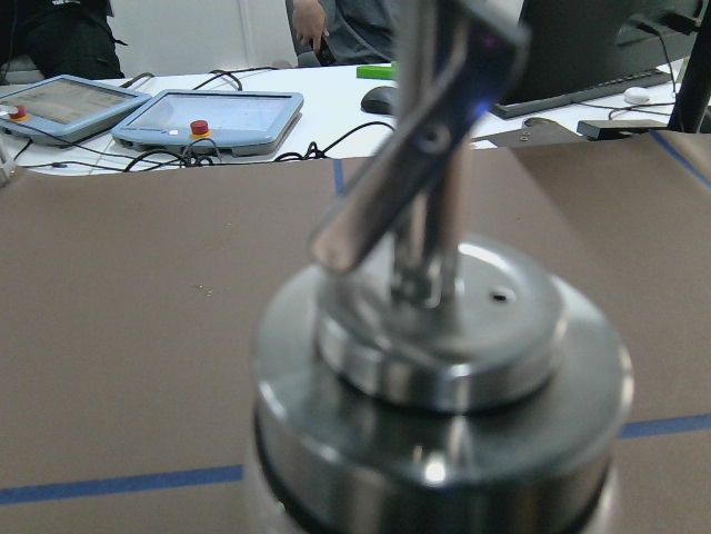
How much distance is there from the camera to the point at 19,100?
39.71 inches

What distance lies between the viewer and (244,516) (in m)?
0.28

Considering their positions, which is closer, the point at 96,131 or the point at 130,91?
the point at 96,131

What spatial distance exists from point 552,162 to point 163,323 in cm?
46.2

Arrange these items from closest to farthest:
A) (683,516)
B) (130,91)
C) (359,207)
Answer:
(359,207) < (683,516) < (130,91)

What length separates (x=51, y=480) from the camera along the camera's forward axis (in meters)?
0.30

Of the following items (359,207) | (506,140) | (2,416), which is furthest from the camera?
(506,140)

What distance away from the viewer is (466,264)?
16.6 centimetres

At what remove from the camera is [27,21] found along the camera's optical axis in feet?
4.31

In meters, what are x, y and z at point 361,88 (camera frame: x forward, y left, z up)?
(1.101, -0.010, 0.379)

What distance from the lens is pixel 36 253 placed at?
482mm

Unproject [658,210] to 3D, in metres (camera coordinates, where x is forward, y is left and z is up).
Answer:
(0.518, -0.304, 0.055)

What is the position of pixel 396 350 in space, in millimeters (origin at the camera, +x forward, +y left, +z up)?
(140, -11, -23)

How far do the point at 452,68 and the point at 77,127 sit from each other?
96.8 cm

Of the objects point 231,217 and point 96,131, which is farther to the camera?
point 96,131

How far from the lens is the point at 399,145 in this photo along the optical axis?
4.59 inches

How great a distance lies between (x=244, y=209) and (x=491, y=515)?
1.458ft

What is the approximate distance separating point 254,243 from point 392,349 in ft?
1.20

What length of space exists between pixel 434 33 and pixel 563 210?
0.46 metres

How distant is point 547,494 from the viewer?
138mm

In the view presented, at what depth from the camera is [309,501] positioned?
15.6cm

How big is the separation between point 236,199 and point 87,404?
26.9 cm

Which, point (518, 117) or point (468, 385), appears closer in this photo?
point (468, 385)
